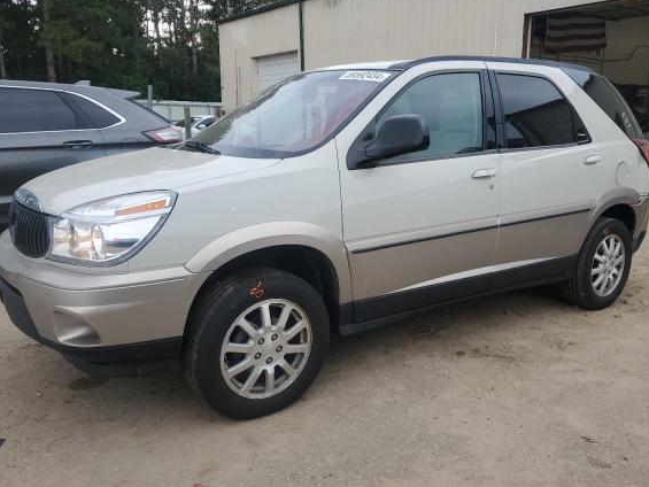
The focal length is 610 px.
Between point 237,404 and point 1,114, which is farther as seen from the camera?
point 1,114

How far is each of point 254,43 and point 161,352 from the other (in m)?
18.8

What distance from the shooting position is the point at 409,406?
127 inches

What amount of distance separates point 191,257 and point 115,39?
46.1 metres

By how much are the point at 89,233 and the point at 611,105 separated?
382cm

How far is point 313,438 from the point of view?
2912 mm

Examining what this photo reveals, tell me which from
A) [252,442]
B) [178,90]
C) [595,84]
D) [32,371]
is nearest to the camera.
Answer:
[252,442]

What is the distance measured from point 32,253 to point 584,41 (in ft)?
57.5

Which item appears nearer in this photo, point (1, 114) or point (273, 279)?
point (273, 279)

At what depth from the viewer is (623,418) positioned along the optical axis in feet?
10.1

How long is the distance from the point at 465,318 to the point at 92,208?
2818mm

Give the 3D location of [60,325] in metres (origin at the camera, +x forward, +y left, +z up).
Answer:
(2.64, 1.14, -0.36)

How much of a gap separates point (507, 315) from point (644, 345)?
95cm

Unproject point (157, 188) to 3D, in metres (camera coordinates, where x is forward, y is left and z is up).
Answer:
(2.77, 0.75, 0.25)

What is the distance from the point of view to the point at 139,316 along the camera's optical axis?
2.64 metres

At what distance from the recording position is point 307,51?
18024mm

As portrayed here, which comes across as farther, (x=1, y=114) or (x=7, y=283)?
(x=1, y=114)

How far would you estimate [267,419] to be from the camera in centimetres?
308

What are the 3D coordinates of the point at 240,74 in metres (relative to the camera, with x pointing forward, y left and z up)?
(21.22, 2.90, 5.86)

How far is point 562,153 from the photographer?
4099mm

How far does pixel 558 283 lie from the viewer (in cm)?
459

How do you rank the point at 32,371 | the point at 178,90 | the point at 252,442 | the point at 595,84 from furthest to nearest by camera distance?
the point at 178,90 > the point at 595,84 > the point at 32,371 > the point at 252,442

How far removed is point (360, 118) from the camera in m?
3.27
